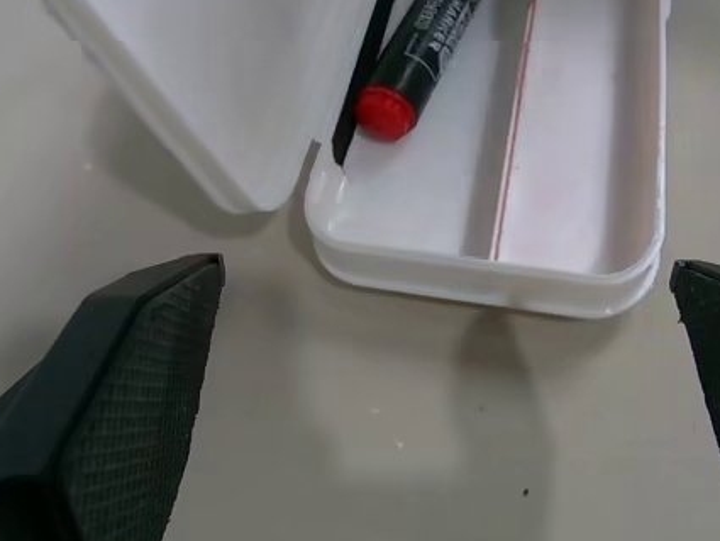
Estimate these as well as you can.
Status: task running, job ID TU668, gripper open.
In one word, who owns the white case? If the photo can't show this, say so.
Unknown
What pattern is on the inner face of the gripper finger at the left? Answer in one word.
Grid
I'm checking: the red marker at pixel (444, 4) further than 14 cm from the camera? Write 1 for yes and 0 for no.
1
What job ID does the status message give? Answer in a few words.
Job ID TU668
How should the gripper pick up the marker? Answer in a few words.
Grip it around the barrel
